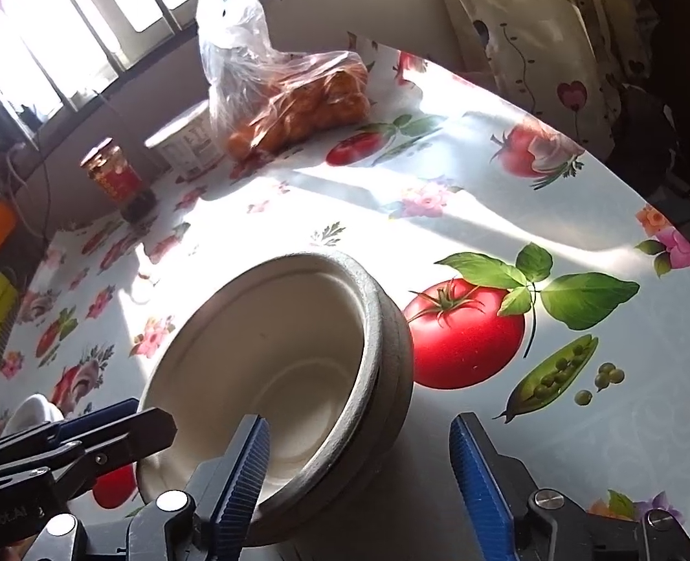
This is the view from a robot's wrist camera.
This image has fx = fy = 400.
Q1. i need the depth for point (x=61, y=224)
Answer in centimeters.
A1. 74.8

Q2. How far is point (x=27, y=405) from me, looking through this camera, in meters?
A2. 0.300

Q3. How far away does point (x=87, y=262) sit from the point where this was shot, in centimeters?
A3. 58.2

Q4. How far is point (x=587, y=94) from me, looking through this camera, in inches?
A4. 16.0

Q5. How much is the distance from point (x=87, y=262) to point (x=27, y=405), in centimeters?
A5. 34.4

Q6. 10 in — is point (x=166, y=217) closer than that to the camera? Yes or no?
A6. no

